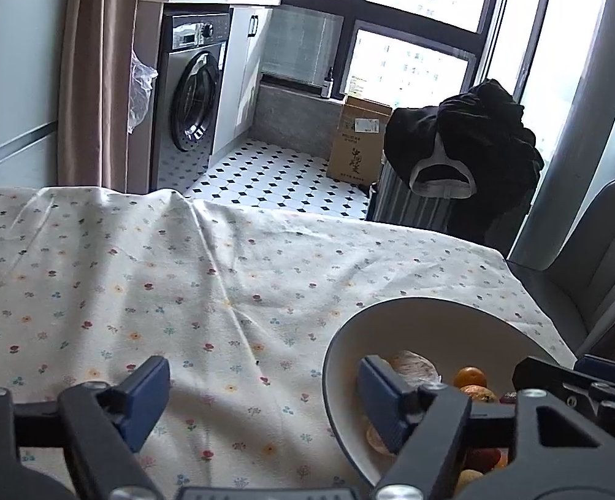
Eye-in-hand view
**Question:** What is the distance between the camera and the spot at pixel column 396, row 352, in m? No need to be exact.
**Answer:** 0.33 metres

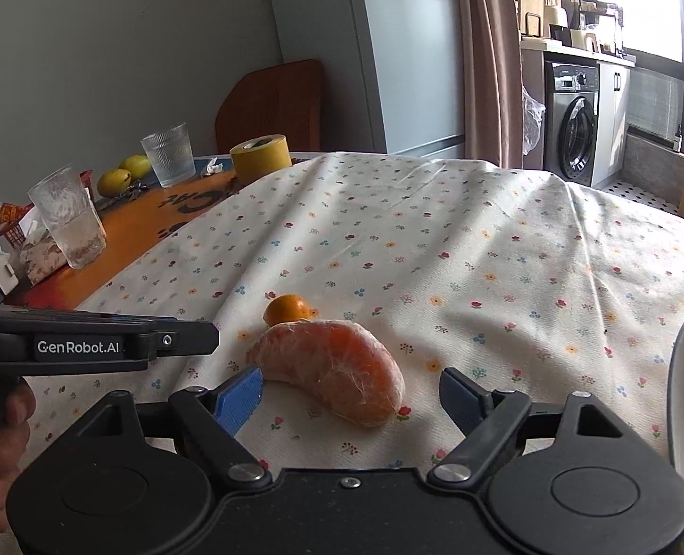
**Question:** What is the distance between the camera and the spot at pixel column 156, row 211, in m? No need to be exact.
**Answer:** 0.47 metres

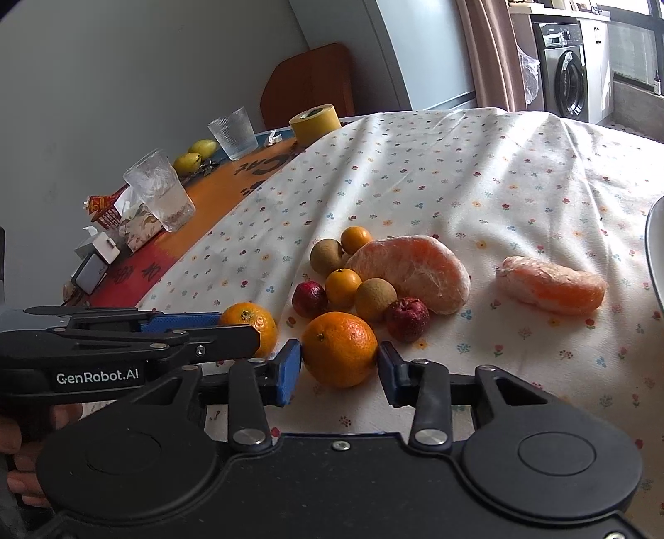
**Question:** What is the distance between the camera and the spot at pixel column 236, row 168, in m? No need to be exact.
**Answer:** 0.56 metres

